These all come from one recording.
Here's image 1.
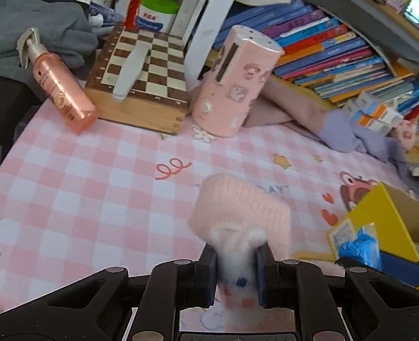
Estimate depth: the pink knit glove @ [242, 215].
14.7 centimeters

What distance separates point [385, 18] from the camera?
56.4 centimeters

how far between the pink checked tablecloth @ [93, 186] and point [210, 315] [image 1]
17.5 centimeters

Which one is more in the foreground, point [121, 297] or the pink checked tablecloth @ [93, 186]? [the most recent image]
point [121, 297]

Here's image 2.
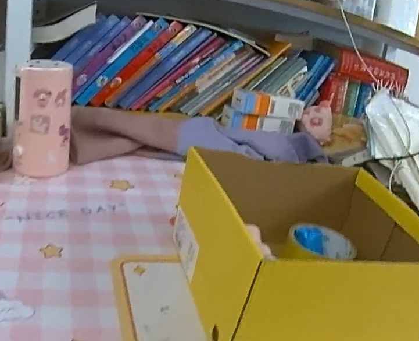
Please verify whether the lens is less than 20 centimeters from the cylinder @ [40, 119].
no

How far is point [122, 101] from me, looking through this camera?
81.5 centimeters

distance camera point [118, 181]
60.5 centimeters

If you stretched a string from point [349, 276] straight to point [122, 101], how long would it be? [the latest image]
61.4 centimeters

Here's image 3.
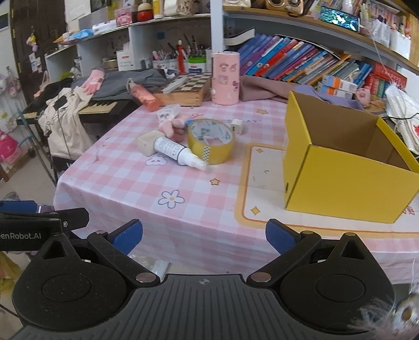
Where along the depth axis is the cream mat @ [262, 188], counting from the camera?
29.9 centimeters

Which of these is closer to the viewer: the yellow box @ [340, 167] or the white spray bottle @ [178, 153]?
the yellow box

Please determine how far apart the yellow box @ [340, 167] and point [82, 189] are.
39.7 centimeters

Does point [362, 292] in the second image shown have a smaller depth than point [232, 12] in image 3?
yes

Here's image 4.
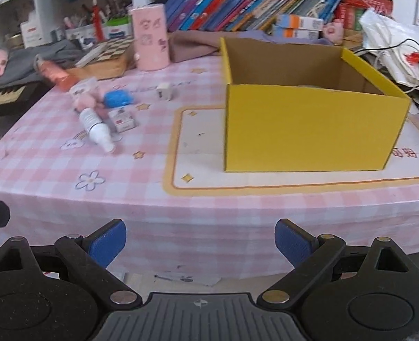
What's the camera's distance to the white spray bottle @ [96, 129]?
33.9 centimeters

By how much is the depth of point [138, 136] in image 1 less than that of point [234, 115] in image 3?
10.0 centimeters

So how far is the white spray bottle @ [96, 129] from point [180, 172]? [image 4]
14.1 centimeters

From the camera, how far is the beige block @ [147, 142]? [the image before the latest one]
35.5 centimeters

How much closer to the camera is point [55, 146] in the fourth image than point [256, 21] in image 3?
27.7 centimeters

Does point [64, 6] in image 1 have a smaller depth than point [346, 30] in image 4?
yes

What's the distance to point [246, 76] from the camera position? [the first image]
40.3 centimeters

